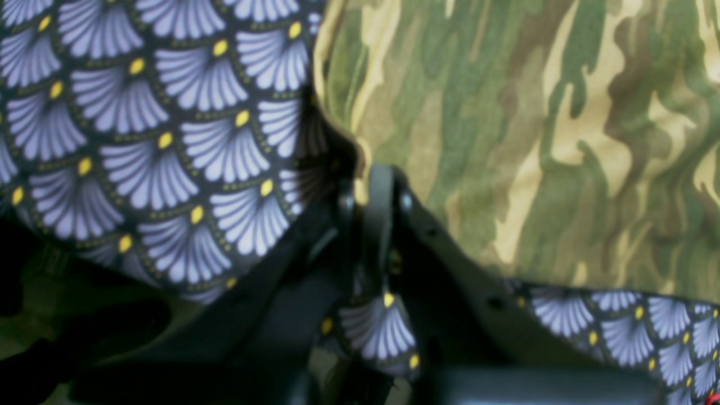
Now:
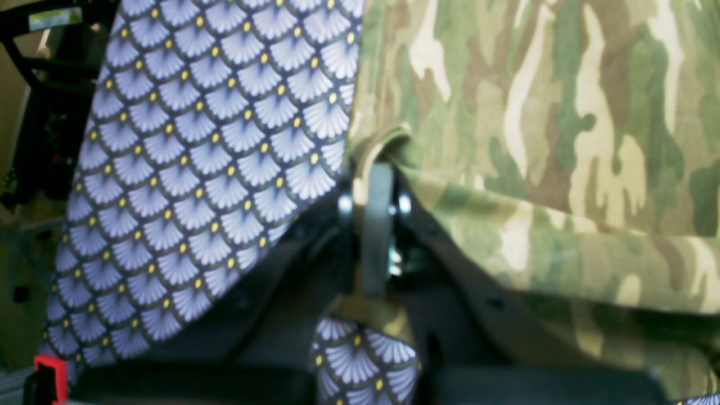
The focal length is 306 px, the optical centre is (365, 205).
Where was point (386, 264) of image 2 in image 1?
moved
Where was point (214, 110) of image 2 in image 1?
out of view
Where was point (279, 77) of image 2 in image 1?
out of view
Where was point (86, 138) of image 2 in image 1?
out of view
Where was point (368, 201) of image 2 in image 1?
moved
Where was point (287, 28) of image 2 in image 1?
out of view
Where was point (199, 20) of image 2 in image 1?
out of view
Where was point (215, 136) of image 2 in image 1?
out of view
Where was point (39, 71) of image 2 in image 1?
out of view
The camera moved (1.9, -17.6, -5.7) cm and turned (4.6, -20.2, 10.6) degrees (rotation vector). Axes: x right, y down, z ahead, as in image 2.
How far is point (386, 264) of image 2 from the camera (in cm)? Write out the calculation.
In image 1: it moved, so can't triangulate
Depth ≈ 9.8 cm
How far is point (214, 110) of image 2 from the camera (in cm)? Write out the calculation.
In image 1: out of view, so can't triangulate
Depth ≈ 21.1 cm
